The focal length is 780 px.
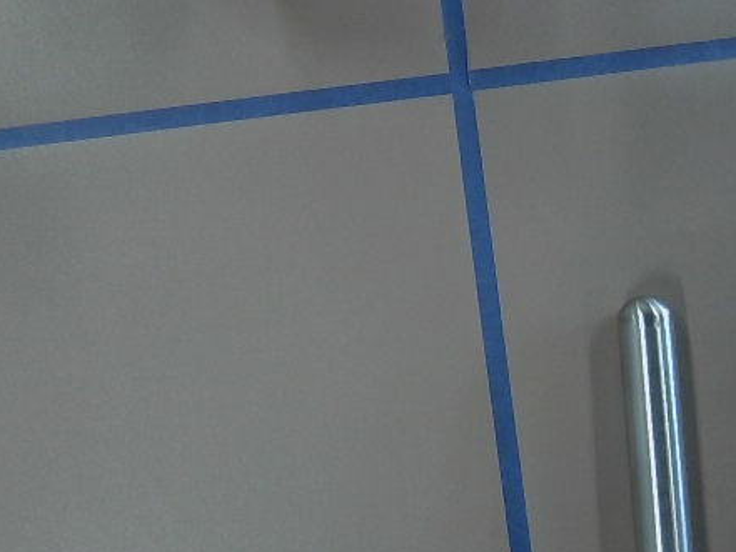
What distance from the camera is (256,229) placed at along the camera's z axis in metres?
0.37

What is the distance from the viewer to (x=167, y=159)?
0.37 meters

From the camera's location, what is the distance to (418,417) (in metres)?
0.36

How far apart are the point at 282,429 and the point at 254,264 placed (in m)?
0.08

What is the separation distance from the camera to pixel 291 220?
14.38 inches

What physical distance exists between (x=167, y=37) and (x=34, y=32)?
0.06 m

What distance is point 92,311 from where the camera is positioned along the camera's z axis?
14.59 inches

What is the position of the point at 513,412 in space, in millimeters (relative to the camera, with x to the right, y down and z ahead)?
(68, 64, 359)

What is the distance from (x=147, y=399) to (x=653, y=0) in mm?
300

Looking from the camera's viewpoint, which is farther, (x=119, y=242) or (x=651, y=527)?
(x=119, y=242)

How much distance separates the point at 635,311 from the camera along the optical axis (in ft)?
1.14

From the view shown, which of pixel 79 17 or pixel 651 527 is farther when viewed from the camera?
pixel 79 17

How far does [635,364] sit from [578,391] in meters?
0.03

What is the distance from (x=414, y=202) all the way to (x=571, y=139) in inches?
3.11

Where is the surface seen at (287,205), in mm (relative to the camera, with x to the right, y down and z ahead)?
(-37, -33, 365)

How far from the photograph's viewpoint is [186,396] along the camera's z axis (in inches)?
14.49

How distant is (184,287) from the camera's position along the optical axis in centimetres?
36.8

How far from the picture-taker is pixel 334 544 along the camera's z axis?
1.194 feet

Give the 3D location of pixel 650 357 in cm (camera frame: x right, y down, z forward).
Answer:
(12.8, 3.7, 34.4)

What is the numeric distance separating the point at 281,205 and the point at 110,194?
3.12 inches
